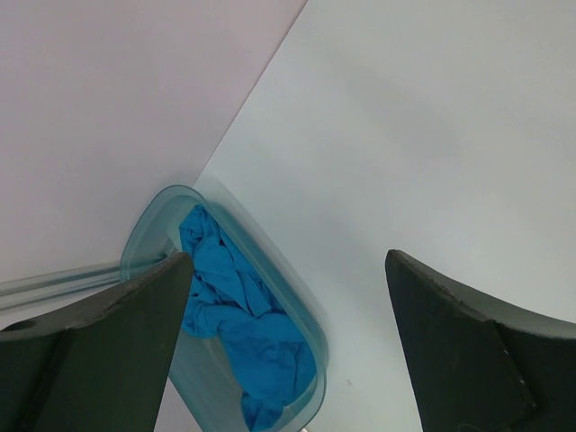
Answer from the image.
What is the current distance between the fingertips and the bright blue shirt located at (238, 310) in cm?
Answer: 36.9
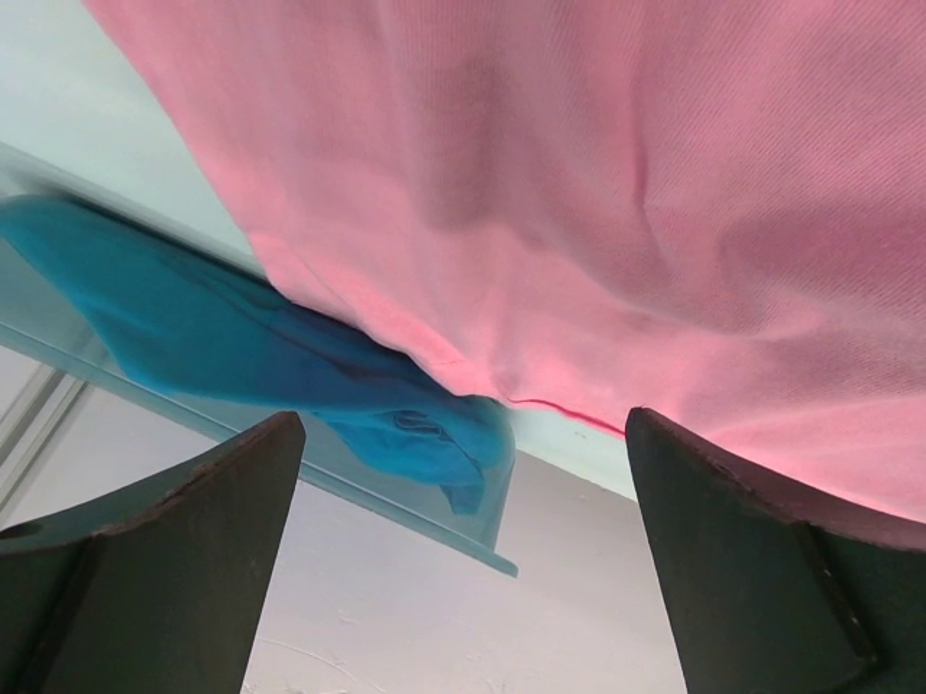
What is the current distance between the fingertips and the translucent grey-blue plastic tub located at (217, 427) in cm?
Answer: 14.6
